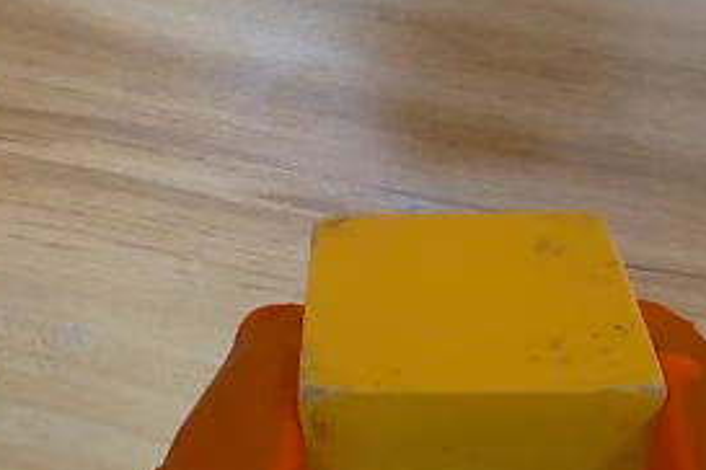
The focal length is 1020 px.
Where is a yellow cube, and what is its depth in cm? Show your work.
Position in the image: (482, 378)
Endpoints: (301, 401), (660, 401)
Apparent span = 660 - 301 = 359 px
Real span ≈ 4.2 cm
Distance = focal length · real span / apparent span = 1020 · 4.2 / 359 = 11.9 cm
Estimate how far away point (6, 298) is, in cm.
22.6
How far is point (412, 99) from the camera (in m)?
0.202
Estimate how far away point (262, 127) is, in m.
0.206
